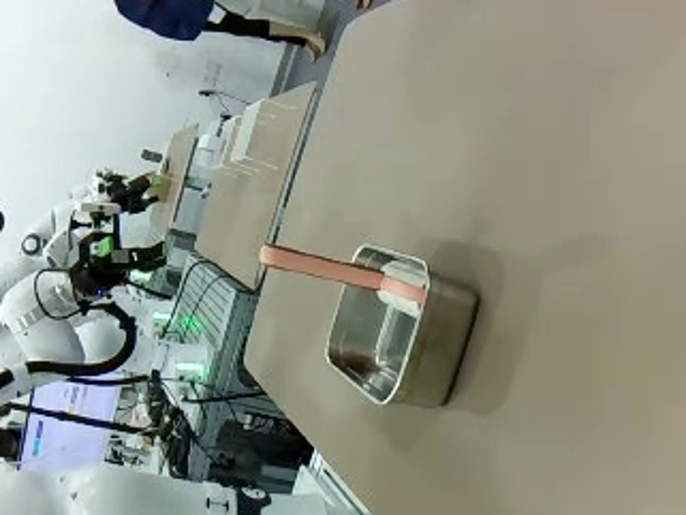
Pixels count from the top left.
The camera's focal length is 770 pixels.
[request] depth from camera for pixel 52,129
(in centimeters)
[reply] 450.9
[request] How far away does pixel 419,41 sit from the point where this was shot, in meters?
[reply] 0.941
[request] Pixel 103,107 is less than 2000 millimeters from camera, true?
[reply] Nope.
